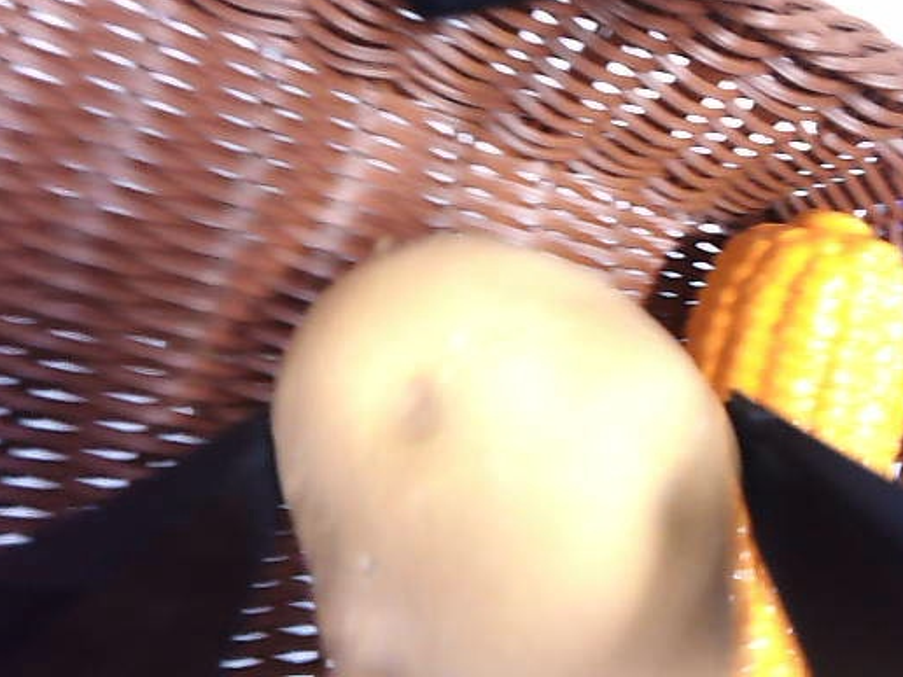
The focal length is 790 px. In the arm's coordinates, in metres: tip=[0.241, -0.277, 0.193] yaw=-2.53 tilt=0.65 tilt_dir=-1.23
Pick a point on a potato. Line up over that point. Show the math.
Potato: at (508, 469)
Going straight down, the gripper lands at: (511, 418)
Error right in the image ≈ -0.009 m
Error up in the image ≈ -0.009 m
Image right, in the arm's axes = (cos(yaw), sin(yaw)) = (cos(-2.53), sin(-2.53)) = (-0.819, -0.574)
Image up, in the arm's axes = (-sin(yaw), cos(yaw)) = (0.574, -0.819)
Move = error right × image right + error up × image up = -0.009 × (-0.819, -0.574) + (-0.009) × (0.574, -0.819) = (0.002, 0.013) m
Target = tip + move = (0.241, -0.277) + (0.002, 0.013) = (0.243, -0.264) m
Length of the move = √(0.002² + 0.013²) = 0.013 m
Lined up already (within 0.02 m)? 0.013 < 0.02, so yes
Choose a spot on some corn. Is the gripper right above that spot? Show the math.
Corn: at (823, 329)
Going straight down, the gripper lands at: (511, 418)
Error right in the image ≈ 0.081 m
Error up in the image ≈ 0.023 m
Image right, in the arm's axes = (cos(yaw), sin(yaw)) = (cos(-2.53), sin(-2.53)) = (-0.819, -0.574)
Image up, in the arm's axes = (-sin(yaw), cos(yaw)) = (0.574, -0.819)
Move = error right × image right + error up × image up = 0.081 × (-0.819, -0.574) + 0.023 × (0.574, -0.819) = (-0.053, -0.065) m
Target = tip + move = (0.241, -0.277) + (-0.053, -0.065) = (0.188, -0.342) m
Length of the move = √((-0.053)² + (-0.065)²) = 0.084 m
Lined up (within 0.02 m)? 0.084 ≥ 0.02, so no
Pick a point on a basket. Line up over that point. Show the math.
Basket: at (151, 188)
Going straight down, the gripper lands at: (511, 418)
Error right in the image ≈ -0.069 m
Error up in the image ≈ 0.048 m
Image right, in the arm's axes = (cos(yaw), sin(yaw)) = (cos(-2.53), sin(-2.53)) = (-0.819, -0.574)
Image up, in the arm's axes = (-sin(yaw), cos(yaw)) = (0.574, -0.819)
Move = error right × image right + error up × image up = -0.069 × (-0.819, -0.574) + 0.048 × (0.574, -0.819) = (0.084, 0.000) m
Target = tip + move = (0.241, -0.277) + (0.084, 0.000) = (0.325, -0.277) m
Length of the move = √(0.084² + 0.000²) = 0.084 m
Lined up already (within 0.02 m)? 0.084 ≥ 0.02, so no
